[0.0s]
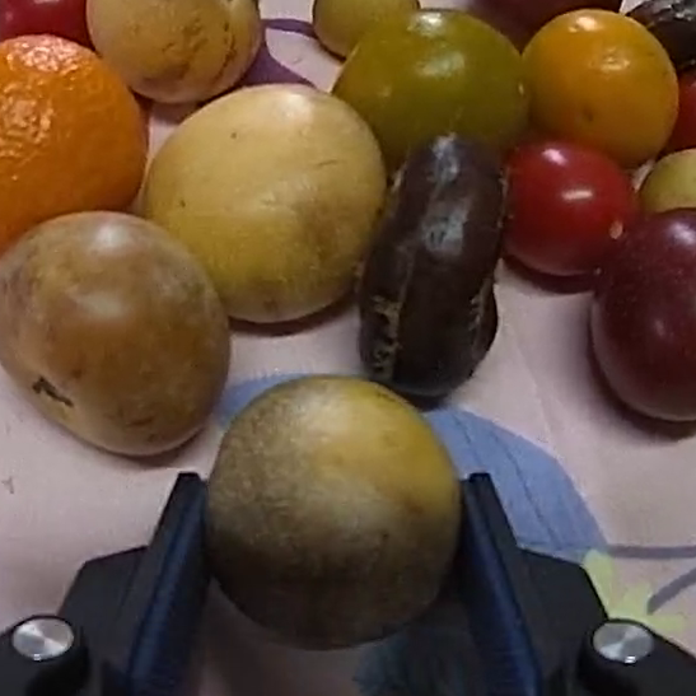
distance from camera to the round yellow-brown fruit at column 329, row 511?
~10 cm

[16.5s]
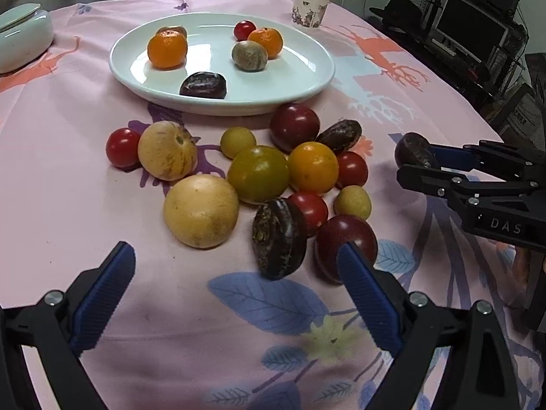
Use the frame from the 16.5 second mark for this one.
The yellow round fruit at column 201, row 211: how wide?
~4 cm

